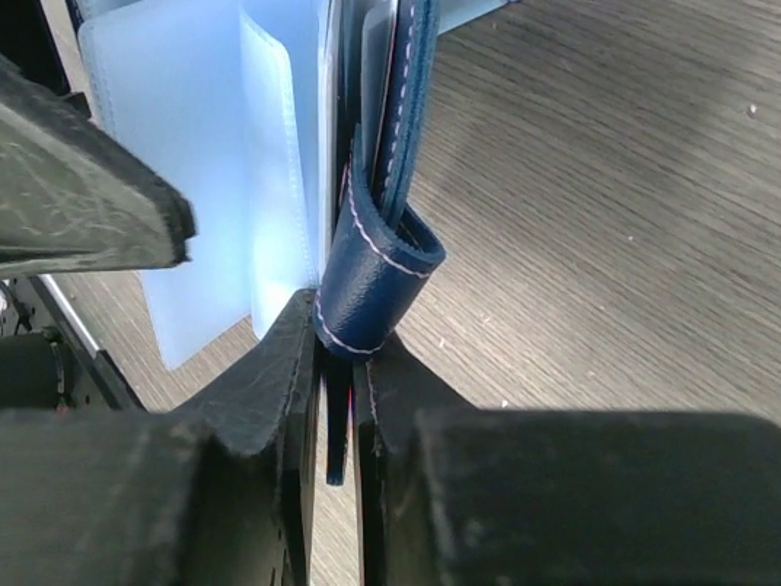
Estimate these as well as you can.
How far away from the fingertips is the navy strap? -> about 2.4 inches
